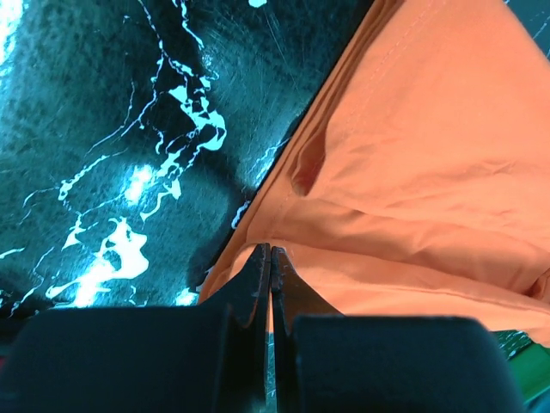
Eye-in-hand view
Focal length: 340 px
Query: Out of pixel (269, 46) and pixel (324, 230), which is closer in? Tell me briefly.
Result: pixel (269, 46)
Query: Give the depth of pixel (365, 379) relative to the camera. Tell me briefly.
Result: It's 3.0 centimetres away.
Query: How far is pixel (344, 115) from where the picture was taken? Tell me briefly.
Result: Roughly 14.6 centimetres.
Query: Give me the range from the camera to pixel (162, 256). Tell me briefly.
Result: It's 17.2 centimetres away.
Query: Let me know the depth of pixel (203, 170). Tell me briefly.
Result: Somewhere near 15.0 centimetres.
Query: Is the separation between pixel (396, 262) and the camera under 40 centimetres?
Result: Yes
